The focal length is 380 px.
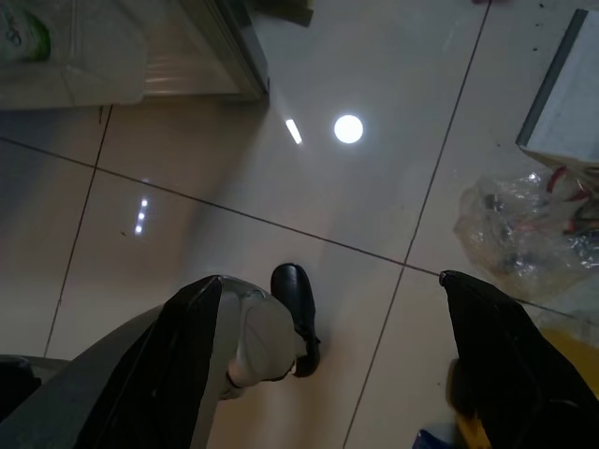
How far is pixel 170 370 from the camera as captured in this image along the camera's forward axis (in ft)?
0.243

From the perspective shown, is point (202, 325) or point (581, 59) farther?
point (581, 59)

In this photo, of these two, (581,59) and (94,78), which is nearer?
(94,78)

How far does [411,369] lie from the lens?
643 mm

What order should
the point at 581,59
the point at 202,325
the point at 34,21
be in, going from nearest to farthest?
the point at 202,325 < the point at 34,21 < the point at 581,59

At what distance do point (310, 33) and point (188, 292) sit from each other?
617mm

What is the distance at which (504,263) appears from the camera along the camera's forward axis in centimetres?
59.9

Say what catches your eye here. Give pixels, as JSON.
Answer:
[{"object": "clear plastic bag", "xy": [524, 224]}]

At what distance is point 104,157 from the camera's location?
2.200ft

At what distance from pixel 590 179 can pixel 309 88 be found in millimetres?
452

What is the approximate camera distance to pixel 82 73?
281mm

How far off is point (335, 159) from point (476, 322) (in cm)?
55.0

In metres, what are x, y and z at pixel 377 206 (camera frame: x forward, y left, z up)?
(0.629, -0.130, 0.013)

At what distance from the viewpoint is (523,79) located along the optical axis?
1.974ft

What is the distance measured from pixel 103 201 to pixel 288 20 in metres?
0.445

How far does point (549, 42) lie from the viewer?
601 millimetres

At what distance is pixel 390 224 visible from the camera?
2.059ft

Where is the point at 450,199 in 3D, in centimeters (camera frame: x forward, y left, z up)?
(61.7, -24.7, 2.4)
